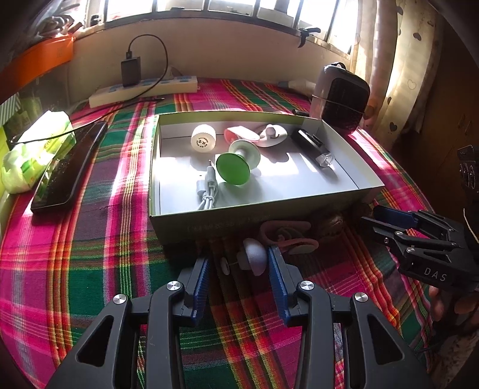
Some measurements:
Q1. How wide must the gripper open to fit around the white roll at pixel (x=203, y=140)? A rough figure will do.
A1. Approximately 1 in.

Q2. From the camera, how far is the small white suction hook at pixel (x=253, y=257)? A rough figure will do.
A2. I'd say 4 in.

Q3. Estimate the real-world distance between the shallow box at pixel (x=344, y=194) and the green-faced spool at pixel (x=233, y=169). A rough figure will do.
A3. I'd say 4 in.

